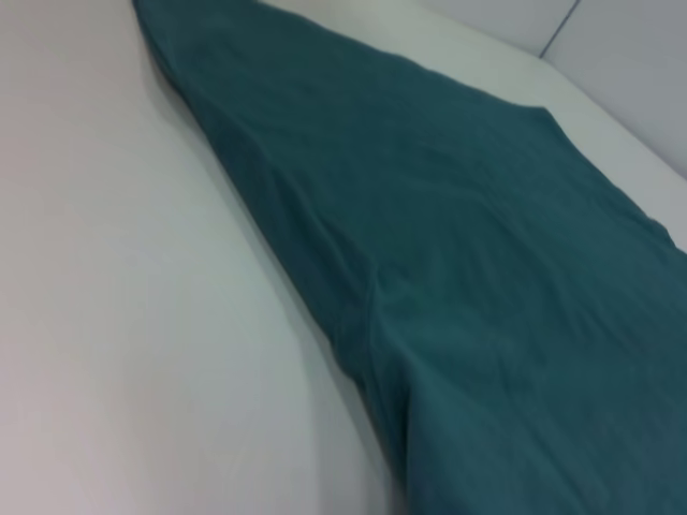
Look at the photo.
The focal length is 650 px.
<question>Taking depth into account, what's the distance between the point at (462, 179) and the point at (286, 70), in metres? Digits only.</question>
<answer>0.166</answer>
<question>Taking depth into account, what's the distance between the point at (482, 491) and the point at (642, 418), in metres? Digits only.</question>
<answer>0.169</answer>
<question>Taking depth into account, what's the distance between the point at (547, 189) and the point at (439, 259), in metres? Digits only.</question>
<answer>0.261</answer>
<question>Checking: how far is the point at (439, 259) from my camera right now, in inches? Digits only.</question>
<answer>15.5</answer>
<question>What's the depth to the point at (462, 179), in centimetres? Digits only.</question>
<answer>52.4</answer>
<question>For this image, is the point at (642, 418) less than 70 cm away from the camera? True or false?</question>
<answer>true</answer>
